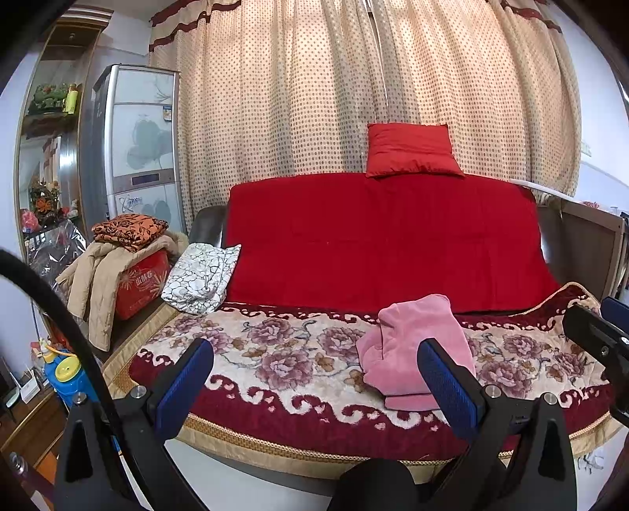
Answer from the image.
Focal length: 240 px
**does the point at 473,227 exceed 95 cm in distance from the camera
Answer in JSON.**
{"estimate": false}

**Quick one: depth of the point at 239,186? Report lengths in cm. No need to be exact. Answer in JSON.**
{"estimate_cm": 107}

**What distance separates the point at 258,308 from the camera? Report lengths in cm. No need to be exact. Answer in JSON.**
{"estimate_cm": 84}

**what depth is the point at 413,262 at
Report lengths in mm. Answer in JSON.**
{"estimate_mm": 780}

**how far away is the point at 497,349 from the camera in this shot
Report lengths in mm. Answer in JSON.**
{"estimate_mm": 469}

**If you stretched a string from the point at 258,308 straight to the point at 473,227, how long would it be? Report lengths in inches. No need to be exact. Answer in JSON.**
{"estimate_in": 33}

